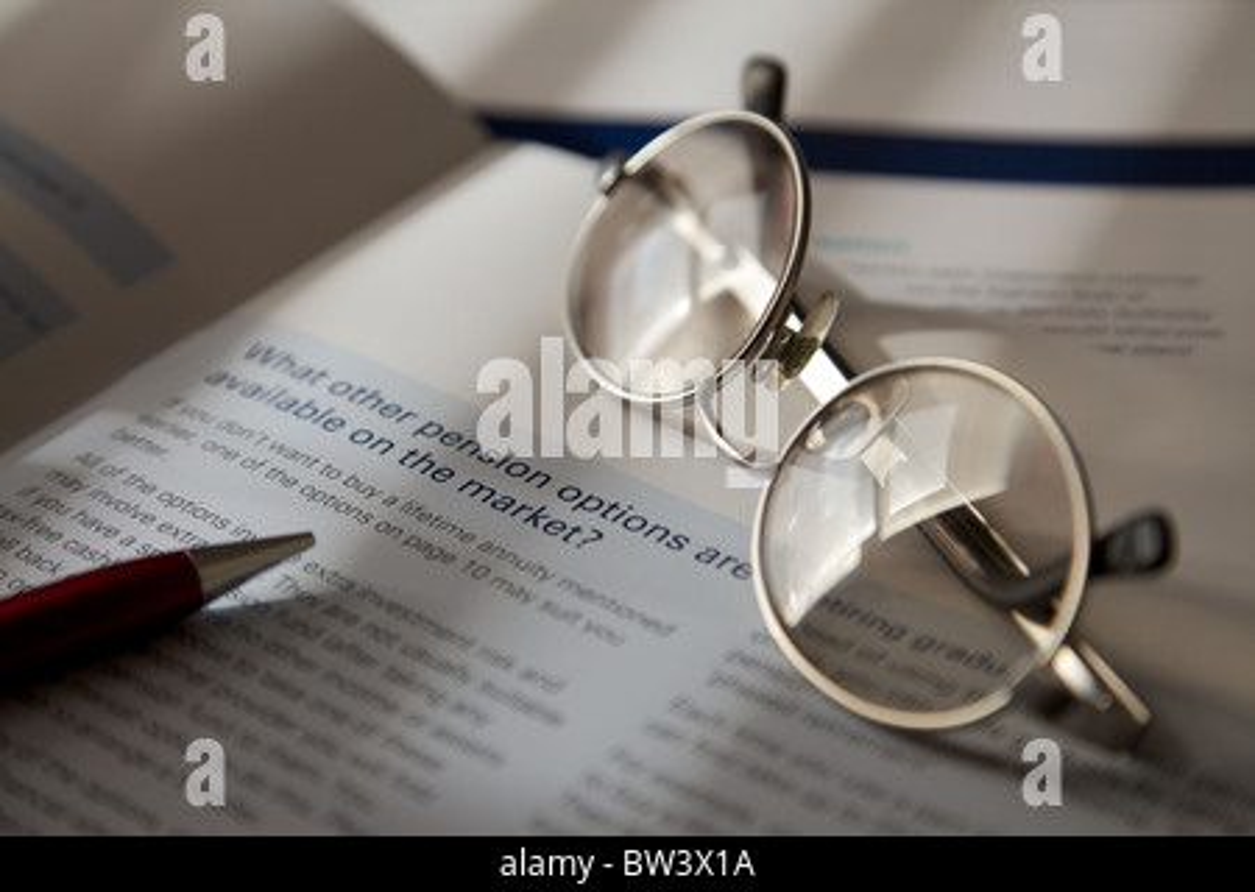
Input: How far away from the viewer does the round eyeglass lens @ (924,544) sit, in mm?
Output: 306 millimetres
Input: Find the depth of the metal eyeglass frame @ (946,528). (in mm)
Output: 307 millimetres
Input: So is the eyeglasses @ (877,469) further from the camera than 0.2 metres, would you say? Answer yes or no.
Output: yes
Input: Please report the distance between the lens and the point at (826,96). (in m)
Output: 0.401 metres
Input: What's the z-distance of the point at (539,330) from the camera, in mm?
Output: 353 millimetres
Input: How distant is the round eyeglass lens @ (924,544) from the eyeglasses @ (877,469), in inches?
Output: 0.5 inches
